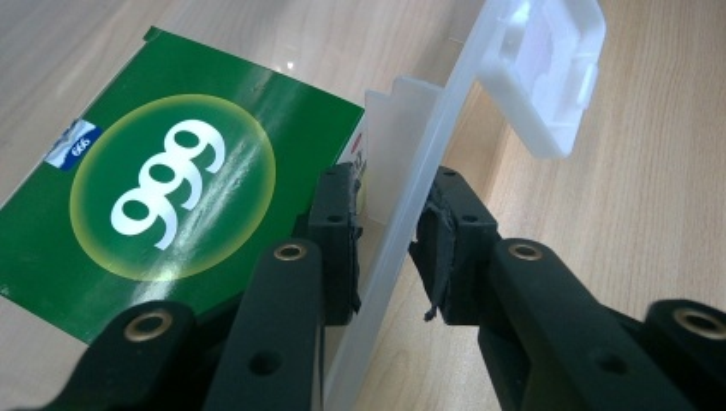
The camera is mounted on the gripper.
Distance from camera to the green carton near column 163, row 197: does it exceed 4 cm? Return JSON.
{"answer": true}
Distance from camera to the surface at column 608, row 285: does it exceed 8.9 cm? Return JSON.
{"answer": true}
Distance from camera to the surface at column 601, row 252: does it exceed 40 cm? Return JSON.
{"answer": false}
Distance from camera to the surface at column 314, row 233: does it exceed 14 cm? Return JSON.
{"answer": false}
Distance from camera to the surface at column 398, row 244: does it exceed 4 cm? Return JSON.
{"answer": true}
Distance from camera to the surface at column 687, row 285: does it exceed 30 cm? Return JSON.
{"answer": false}
